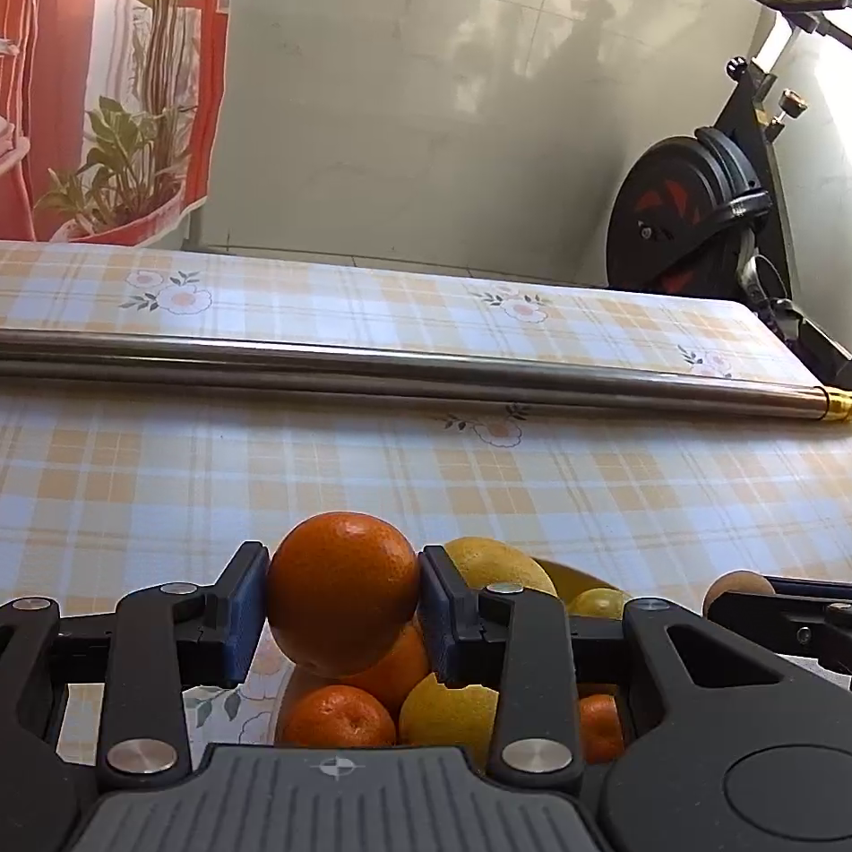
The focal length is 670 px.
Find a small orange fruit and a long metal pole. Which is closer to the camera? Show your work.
Small orange fruit: pixel (343, 580), depth ≈ 12.9 cm
Long metal pole: pixel (124, 358), depth ≈ 35.9 cm
Depths: 12.9 < 35.9
Answer: small orange fruit
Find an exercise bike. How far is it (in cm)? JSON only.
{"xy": [697, 217], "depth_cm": 116.6}
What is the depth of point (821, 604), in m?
0.156
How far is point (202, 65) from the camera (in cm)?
103.9
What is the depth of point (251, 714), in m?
0.238
